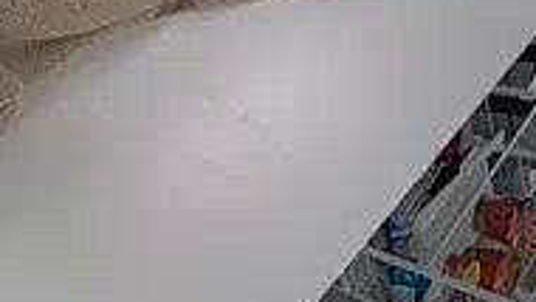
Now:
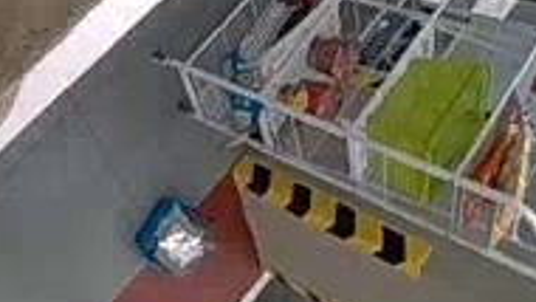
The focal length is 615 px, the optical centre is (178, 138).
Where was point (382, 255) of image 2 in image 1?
out of view
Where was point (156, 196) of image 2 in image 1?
out of view
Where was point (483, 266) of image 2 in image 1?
out of view
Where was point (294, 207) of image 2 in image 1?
out of view
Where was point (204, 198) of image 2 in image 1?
out of view
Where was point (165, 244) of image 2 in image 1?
out of view
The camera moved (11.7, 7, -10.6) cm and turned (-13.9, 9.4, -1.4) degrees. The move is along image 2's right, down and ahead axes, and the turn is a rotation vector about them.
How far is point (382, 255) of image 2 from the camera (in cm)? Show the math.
In image 1: out of view, so can't triangulate
Estimated depth ≈ 208.9 cm
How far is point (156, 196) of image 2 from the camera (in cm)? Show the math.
In image 1: out of view, so can't triangulate
Estimated depth ≈ 214.7 cm
